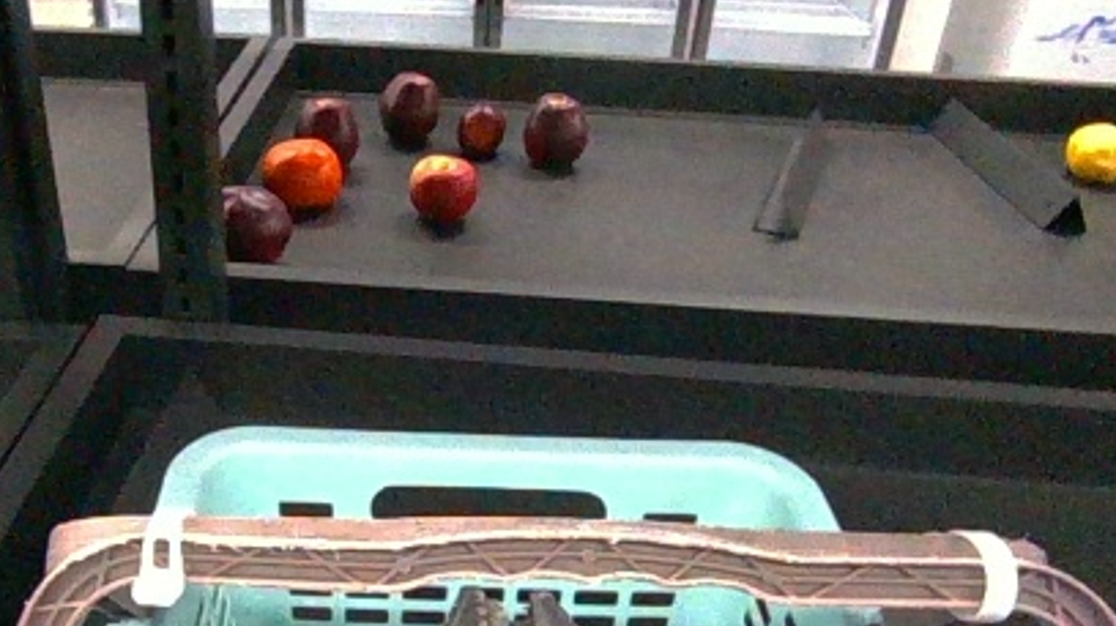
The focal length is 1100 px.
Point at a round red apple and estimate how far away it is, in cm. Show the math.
Location: (444, 184)
Endpoints: (444, 157), (444, 225)
Size in the image = 225 - 157 = 68 px
Actual size ≈ 7.5 cm
Depth = focal length · actual size / size in the image = 1100 · 7.5 / 68 = 121.3 cm
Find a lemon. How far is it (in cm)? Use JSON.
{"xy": [1100, 151], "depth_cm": 132.9}
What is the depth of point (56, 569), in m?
0.266
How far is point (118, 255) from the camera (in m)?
0.931
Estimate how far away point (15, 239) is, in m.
0.819
